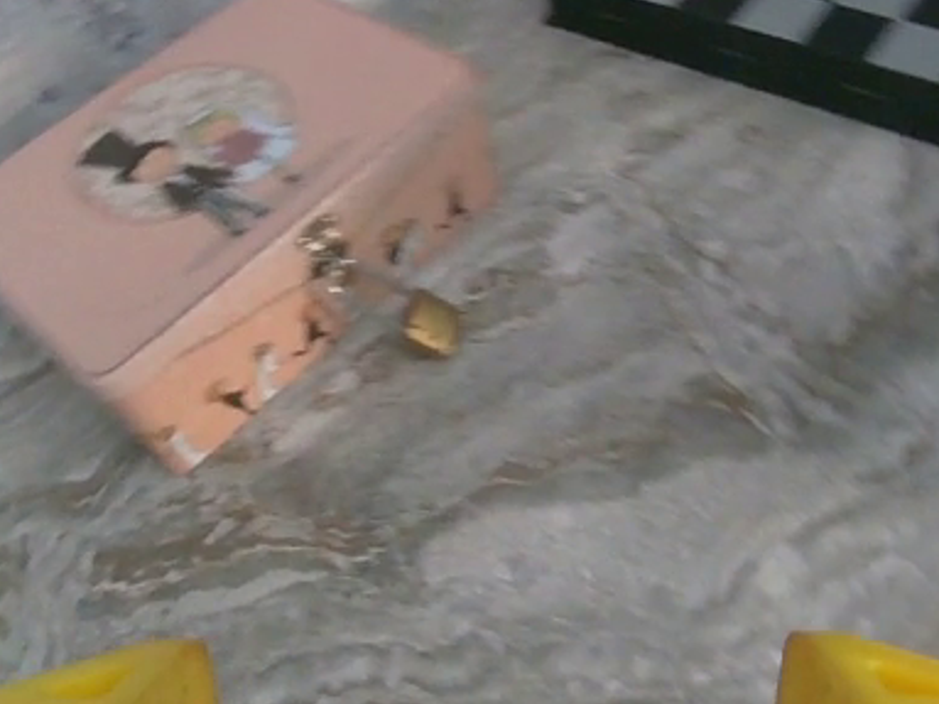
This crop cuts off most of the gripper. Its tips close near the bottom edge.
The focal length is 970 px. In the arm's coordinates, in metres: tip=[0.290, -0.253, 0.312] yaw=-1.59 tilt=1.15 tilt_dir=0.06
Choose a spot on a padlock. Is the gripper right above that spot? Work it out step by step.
Padlock: pixel (432, 325)
Spot straight below the gripper: below the image
Gap right in the image ≈ -0.076 m
Gap up in the image ≈ 0.277 m
Image right, in the arm's axes = (cos(yaw), sin(yaw)) = (cos(-1.59), sin(-1.59)) = (-0.019, -1.000)
Image up, in the arm's axes = (-sin(yaw), cos(yaw)) = (1.000, -0.019)
Move = gap right × image right + gap up × image up = -0.076 × (-0.019, -1.000) + 0.277 × (1.000, -0.019) = (0.278, 0.071) m
Target = tip + move = (0.290, -0.253) + (0.278, 0.071) = (0.568, -0.182) m
Length of the move = √(0.278² + 0.071²) = 0.287 m
Lined up (within 0.02 m)? 0.287 ≥ 0.02, so no
